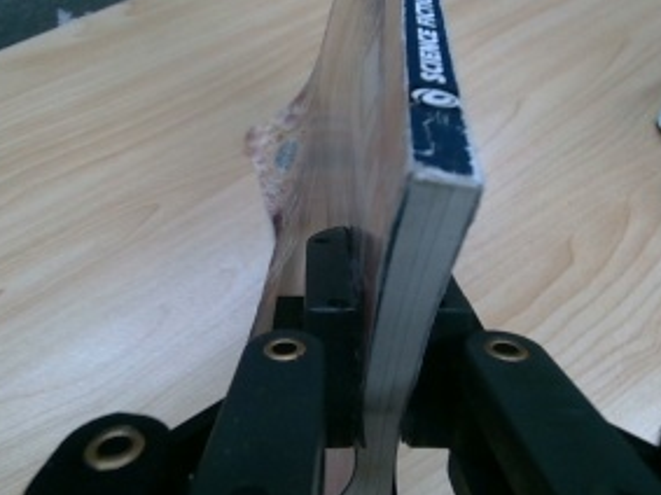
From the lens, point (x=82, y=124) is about 32.9 cm away.
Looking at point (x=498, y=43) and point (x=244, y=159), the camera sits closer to point (x=244, y=159).
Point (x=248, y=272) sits 29.4 cm from the camera.
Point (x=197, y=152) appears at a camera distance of 32.5 cm.
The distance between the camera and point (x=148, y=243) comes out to 29.7 cm.
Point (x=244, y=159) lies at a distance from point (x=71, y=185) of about 10.9 cm.
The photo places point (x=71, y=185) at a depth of 31.0 cm.
